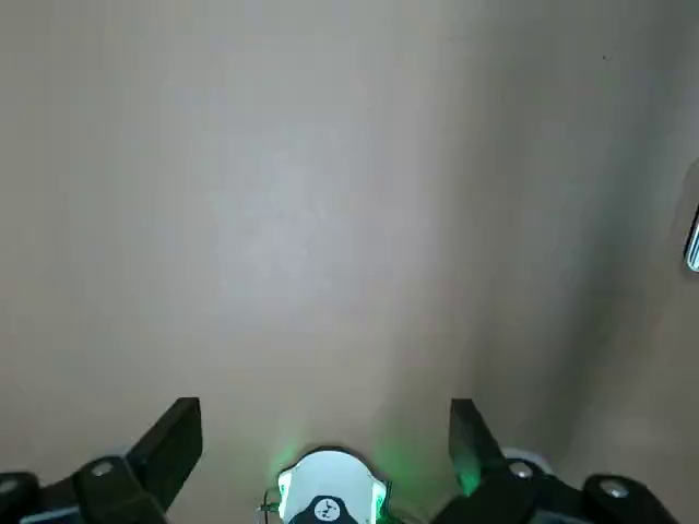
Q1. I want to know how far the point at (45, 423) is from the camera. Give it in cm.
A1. Around 74.6 cm.

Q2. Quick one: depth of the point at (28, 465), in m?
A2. Around 0.779 m.

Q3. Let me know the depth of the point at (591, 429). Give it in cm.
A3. Around 68.2 cm.

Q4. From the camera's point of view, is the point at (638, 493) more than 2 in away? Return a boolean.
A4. True

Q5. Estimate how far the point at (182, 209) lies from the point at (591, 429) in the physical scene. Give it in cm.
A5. Around 72.7 cm.

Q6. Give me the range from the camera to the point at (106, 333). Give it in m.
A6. Around 0.684 m.

